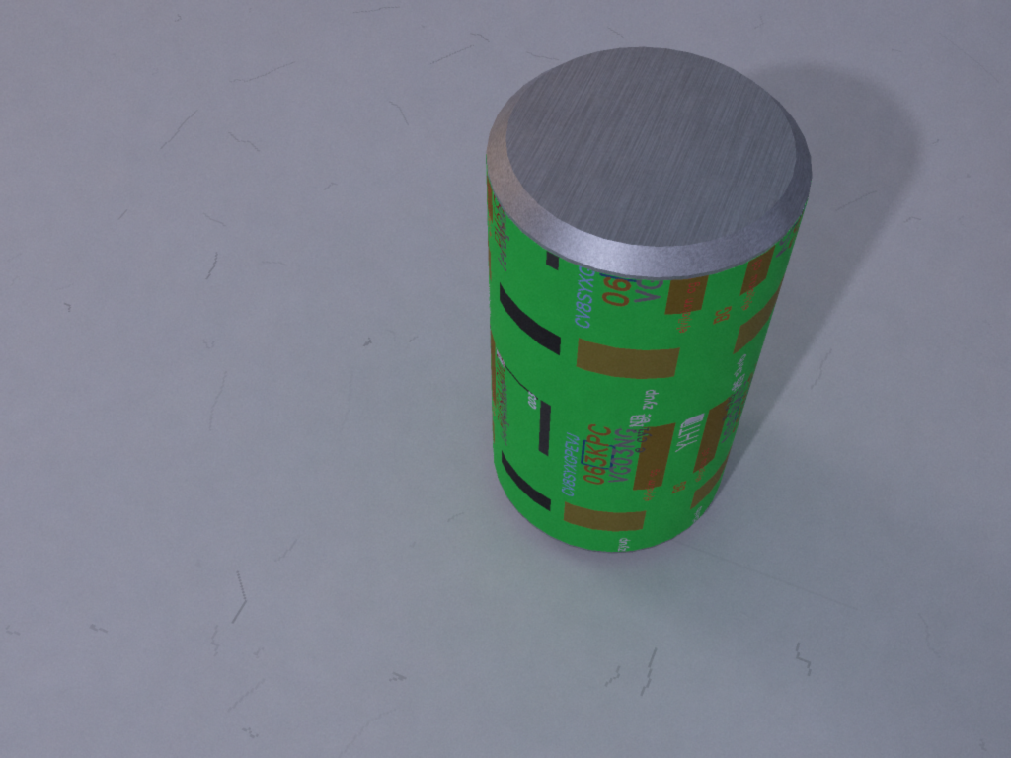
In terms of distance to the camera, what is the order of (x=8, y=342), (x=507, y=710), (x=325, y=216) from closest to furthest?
(x=507, y=710)
(x=8, y=342)
(x=325, y=216)

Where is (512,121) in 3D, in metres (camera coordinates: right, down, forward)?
(0.002, -0.052, 0.225)

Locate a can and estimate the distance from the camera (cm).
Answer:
[632,285], 20.8 cm

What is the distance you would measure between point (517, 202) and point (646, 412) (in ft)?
0.190

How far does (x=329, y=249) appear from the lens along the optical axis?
0.368 metres

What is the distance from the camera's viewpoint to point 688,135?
0.222 metres

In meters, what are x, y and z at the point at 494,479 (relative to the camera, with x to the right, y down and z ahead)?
(-0.003, 0.029, 0.317)

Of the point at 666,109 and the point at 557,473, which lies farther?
the point at 557,473

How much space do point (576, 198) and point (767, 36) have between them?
0.258 meters

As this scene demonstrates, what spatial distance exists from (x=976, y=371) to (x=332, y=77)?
252mm

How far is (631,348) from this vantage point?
0.735 feet

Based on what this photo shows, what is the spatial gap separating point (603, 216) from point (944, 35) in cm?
29.0

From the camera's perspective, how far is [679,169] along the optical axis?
8.52 inches

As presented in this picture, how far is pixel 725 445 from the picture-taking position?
0.910 feet

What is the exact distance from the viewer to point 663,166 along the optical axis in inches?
8.54

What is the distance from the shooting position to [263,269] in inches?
14.29

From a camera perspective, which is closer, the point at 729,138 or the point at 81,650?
the point at 729,138

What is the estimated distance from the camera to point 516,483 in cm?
29.4
